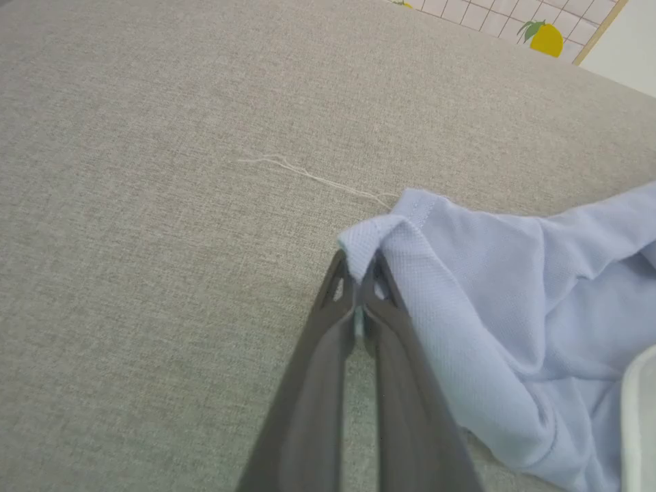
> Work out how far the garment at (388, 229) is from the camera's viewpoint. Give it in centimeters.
9.6 centimeters
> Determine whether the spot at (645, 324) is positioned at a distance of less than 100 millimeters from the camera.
no
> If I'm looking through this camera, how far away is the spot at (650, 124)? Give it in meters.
0.286 meters
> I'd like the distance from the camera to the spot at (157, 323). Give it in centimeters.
13.9 centimeters
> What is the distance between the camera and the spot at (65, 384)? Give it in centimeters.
12.7 centimeters
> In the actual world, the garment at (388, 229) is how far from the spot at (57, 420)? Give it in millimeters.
137 millimeters
